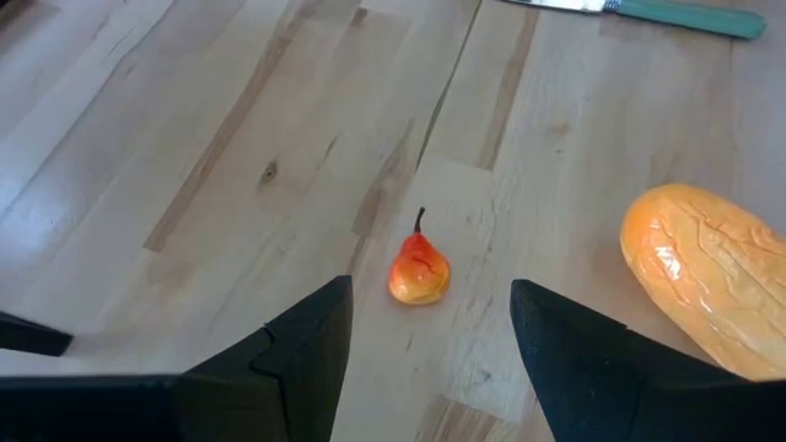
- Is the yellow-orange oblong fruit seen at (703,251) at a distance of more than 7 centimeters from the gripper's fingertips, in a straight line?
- Yes
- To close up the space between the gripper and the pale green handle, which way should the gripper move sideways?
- Right
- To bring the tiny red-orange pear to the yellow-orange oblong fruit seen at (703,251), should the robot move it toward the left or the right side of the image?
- Right
